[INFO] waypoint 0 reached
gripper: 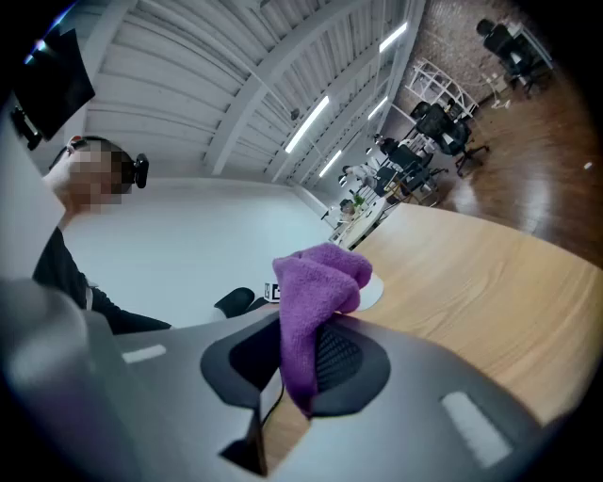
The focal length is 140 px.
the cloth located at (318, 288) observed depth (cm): 8
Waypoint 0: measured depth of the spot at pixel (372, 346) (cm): 5
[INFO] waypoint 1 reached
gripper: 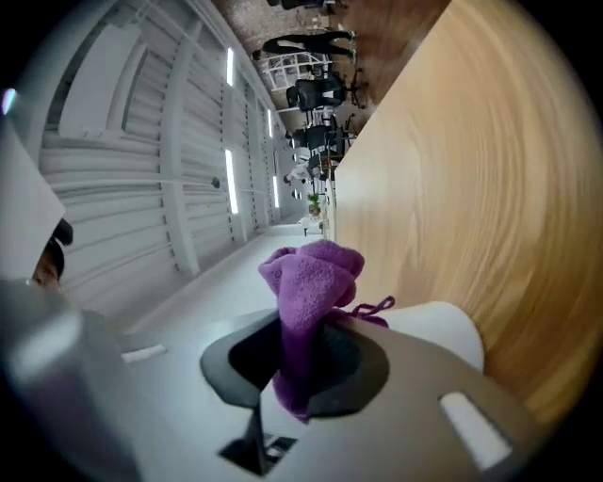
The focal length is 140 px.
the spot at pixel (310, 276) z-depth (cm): 8
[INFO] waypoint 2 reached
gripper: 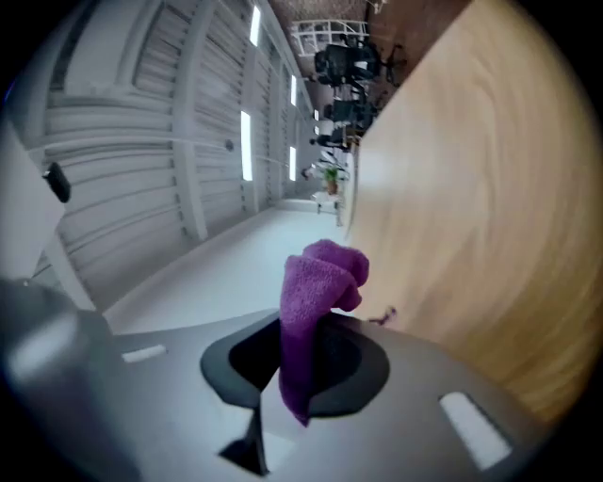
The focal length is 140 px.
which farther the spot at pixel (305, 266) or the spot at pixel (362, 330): spot at pixel (305, 266)
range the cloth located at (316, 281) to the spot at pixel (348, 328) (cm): 3
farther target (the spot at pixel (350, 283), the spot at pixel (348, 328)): spot at pixel (350, 283)
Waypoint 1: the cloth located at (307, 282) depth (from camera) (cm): 8
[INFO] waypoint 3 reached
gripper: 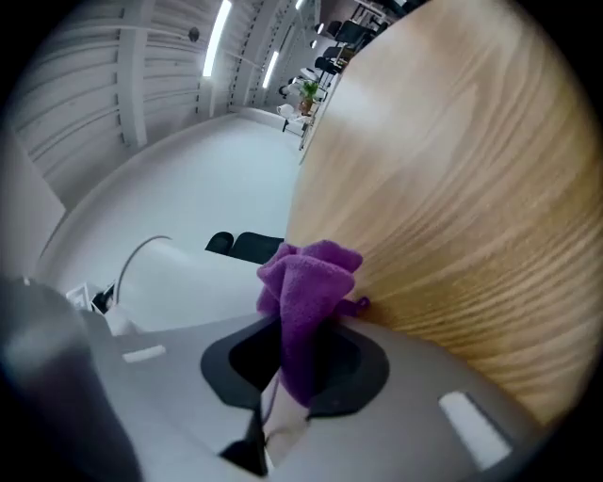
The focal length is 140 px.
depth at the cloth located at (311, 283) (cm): 8
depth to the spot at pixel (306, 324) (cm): 8
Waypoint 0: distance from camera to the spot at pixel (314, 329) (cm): 8
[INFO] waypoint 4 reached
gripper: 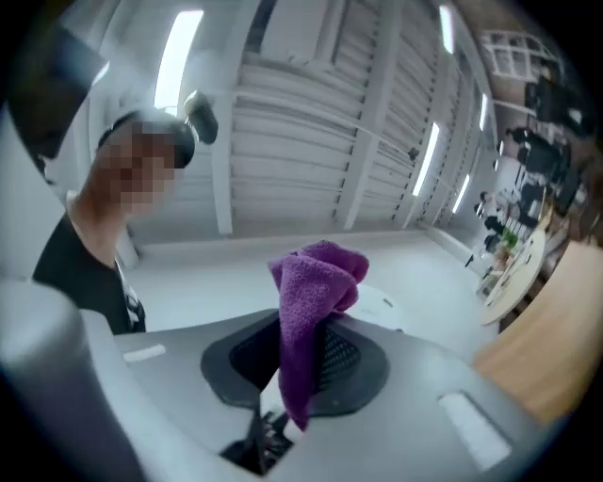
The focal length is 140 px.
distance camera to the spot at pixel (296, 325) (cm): 8
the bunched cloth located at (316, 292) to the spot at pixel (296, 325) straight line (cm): 2
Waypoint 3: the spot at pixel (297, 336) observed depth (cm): 8
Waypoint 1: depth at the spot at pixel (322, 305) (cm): 8
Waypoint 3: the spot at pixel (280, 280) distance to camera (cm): 10
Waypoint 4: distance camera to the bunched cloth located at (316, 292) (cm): 8
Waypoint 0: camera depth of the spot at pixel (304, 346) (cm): 8
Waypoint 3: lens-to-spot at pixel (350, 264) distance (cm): 10
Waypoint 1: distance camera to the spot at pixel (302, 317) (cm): 8
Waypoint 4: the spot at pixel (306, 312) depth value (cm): 8
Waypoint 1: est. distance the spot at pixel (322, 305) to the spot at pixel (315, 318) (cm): 1
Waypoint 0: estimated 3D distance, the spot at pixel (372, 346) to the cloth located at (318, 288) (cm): 4
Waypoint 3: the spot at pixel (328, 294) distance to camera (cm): 8
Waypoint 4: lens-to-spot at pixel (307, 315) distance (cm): 8
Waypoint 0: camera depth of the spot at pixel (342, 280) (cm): 9
